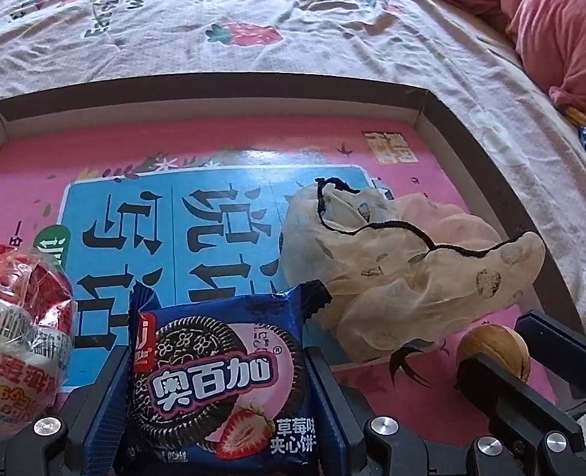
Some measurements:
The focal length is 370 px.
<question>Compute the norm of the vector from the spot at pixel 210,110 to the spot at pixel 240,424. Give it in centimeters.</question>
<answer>18.7</answer>
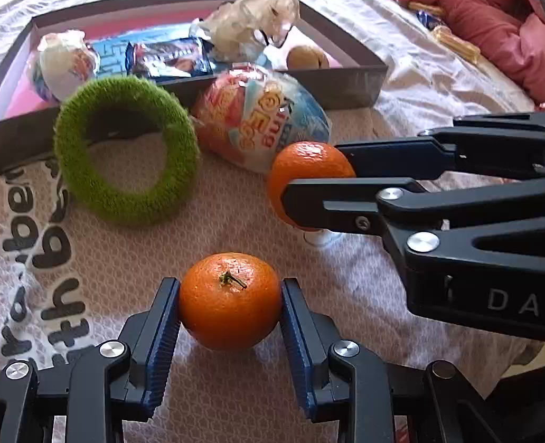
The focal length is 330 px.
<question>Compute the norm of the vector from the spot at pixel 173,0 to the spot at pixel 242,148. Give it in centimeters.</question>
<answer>28.2</answer>
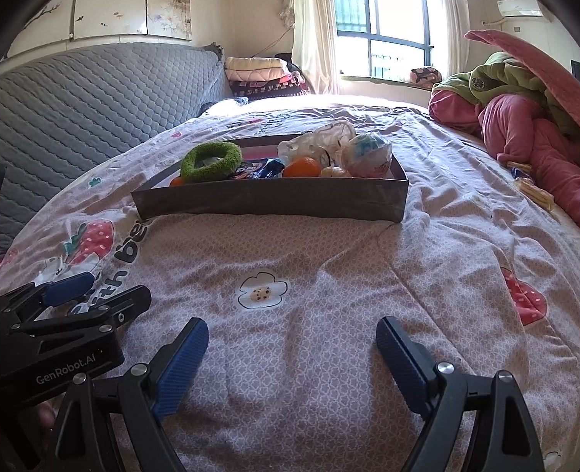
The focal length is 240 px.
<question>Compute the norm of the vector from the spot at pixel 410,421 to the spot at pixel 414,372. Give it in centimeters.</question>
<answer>3.3</answer>
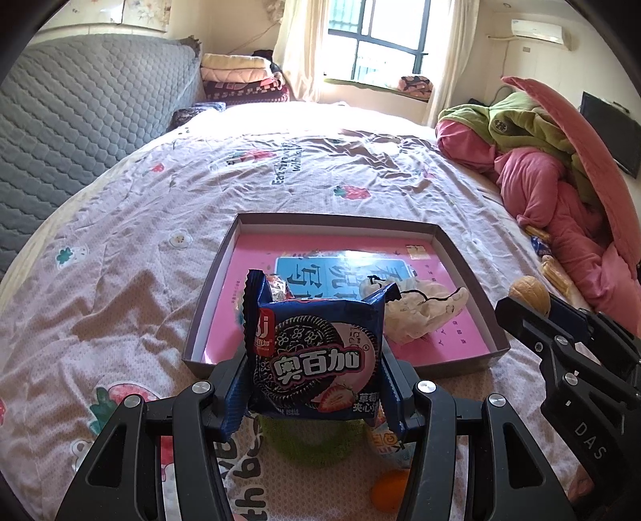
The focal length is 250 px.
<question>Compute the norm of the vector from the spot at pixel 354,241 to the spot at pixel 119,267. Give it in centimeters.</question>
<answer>33.0</answer>
